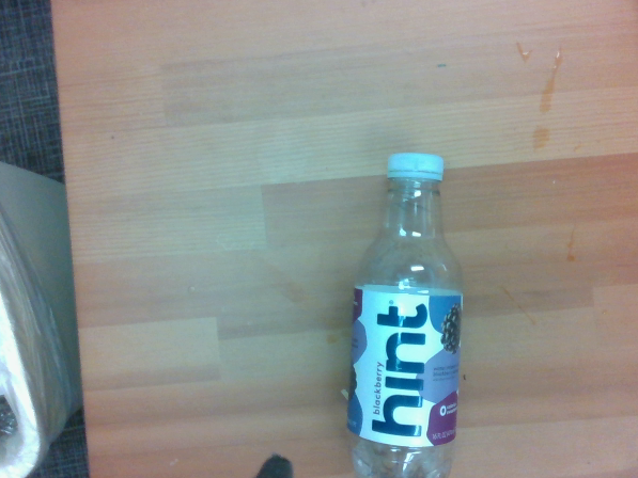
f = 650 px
Quick one: how much further out is point (157,31) than the bottle at pixel (408,347)?
=> 6.4 centimeters.
Based on this photo, what's the distance between point (598,60) and the bottle at pixel (408,347)?
=> 22.5 centimeters.
How far off is point (598,60) from whoever took this picture?
=> 41.7 centimeters.
